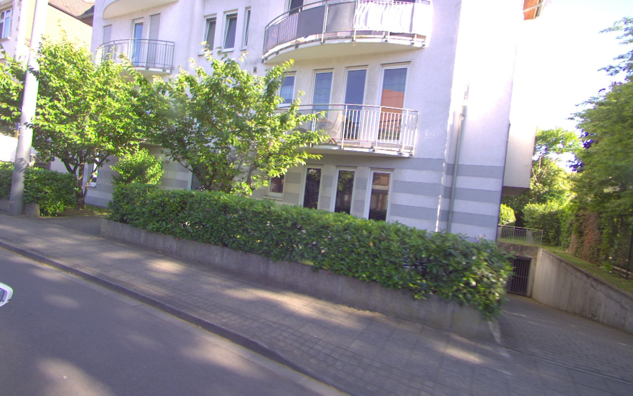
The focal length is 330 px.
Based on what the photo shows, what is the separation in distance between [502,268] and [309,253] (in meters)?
2.63

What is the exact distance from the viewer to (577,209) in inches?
606

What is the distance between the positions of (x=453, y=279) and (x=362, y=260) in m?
1.50

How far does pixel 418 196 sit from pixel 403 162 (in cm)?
95

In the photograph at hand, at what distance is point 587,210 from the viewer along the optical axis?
15051 mm

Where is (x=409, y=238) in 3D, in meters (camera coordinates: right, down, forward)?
(1.34, 0.45, 4.79)

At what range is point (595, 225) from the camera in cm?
1391

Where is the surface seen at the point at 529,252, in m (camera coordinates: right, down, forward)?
(12.77, 2.64, 19.62)

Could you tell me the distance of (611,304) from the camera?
822cm

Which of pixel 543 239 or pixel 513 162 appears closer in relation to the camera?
pixel 513 162

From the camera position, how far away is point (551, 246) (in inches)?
822

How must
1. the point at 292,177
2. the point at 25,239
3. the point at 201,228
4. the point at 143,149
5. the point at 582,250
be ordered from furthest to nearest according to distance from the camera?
the point at 582,250 → the point at 143,149 → the point at 292,177 → the point at 25,239 → the point at 201,228

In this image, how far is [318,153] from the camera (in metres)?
9.63

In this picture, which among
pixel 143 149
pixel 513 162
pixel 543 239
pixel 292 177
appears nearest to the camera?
pixel 292 177

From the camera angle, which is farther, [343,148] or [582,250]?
[582,250]

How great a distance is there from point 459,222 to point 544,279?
11900mm

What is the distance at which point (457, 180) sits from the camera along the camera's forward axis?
340 inches

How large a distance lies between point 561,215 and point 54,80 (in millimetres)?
23388

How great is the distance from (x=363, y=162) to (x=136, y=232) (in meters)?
5.81

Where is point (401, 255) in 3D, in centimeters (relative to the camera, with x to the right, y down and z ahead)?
(113, 63, 440)

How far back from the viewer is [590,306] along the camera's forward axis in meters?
9.64

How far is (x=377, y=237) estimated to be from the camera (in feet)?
14.7
